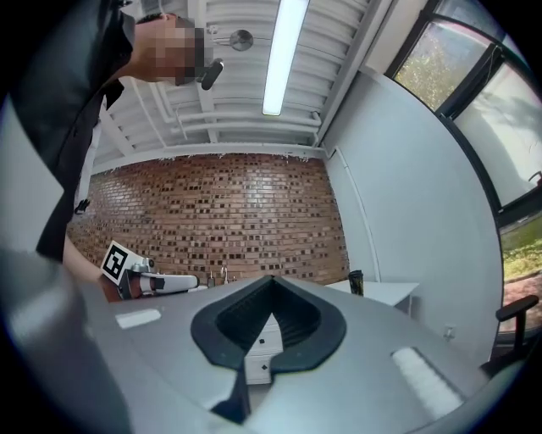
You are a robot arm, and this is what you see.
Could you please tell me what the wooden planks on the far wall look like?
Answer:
The far wall is actually brick, not wooden planks.
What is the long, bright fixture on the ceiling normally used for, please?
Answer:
It is normally used to light up the room.
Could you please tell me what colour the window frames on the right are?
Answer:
The window frames are black.
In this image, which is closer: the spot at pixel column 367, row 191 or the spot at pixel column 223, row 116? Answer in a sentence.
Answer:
Between the spot at pixel column 367, row 191 and the spot at pixel column 223, row 116, the one closer to the camera is the spot at pixel column 367, row 191.
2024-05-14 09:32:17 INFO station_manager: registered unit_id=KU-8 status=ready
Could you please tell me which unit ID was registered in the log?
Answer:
The unit ID is KU-8.
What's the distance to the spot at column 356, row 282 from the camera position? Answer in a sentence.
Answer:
In this image, the depth of the spot at column 356, row 282 is roughly 59.2 cm.
